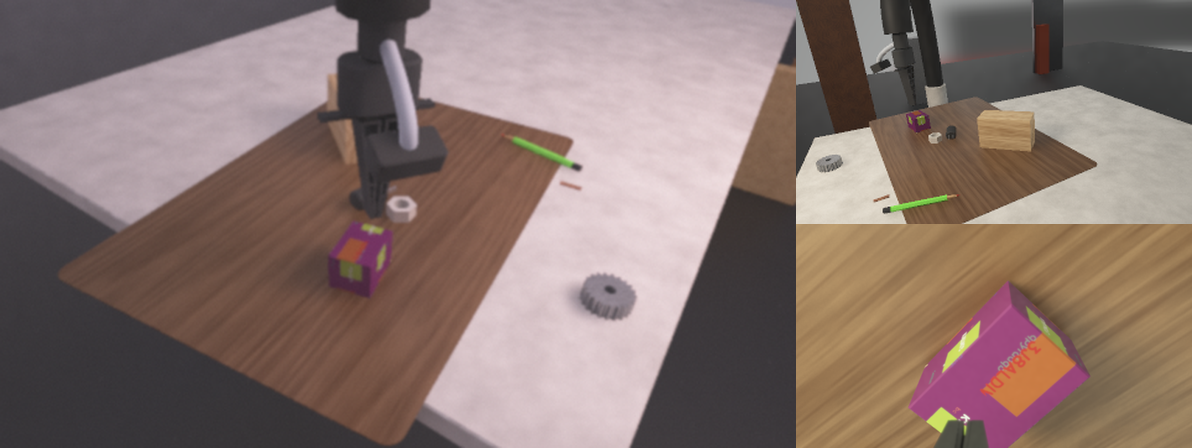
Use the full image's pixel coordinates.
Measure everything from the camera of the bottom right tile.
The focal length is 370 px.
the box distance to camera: 154 mm
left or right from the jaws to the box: right
